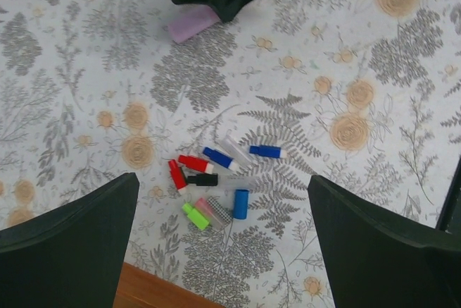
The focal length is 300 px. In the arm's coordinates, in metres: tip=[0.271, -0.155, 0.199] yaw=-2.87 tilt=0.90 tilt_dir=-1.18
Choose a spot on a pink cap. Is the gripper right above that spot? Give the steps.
Pink cap: at (199, 18)
Going straight down, the gripper lands at: (250, 161)
Gap right in the image ≈ -0.056 m
Gap up in the image ≈ 0.157 m
Image right, in the arm's axes = (cos(yaw), sin(yaw)) = (cos(-2.87), sin(-2.87)) = (-0.963, -0.268)
Image up, in the arm's axes = (-sin(yaw), cos(yaw)) = (0.268, -0.963)
Move = gap right × image right + gap up × image up = -0.056 × (-0.963, -0.268) + 0.157 × (0.268, -0.963) = (0.096, -0.136) m
Target = tip + move = (0.271, -0.155) + (0.096, -0.136) = (0.367, -0.291) m
Distance to move = √(0.096² + (-0.136)²) = 0.166 m
Lined up (within 0.02 m)? 0.166 ≥ 0.02, so no
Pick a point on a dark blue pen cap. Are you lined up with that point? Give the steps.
Dark blue pen cap: at (241, 198)
Going straight down, the gripper lands at: (250, 161)
Gap right in the image ≈ -0.010 m
Gap up in the image ≈ -0.039 m
Image right, in the arm's axes = (cos(yaw), sin(yaw)) = (cos(-2.87), sin(-2.87)) = (-0.963, -0.268)
Image up, in the arm's axes = (-sin(yaw), cos(yaw)) = (0.268, -0.963)
Move = gap right × image right + gap up × image up = -0.010 × (-0.963, -0.268) + (-0.039) × (0.268, -0.963) = (-0.001, 0.040) m
Target = tip + move = (0.271, -0.155) + (-0.001, 0.040) = (0.270, -0.115) m
Distance to move = √((-0.001)² + 0.040²) = 0.040 m
Lined up (within 0.02 m)? 0.040 ≥ 0.02, so no
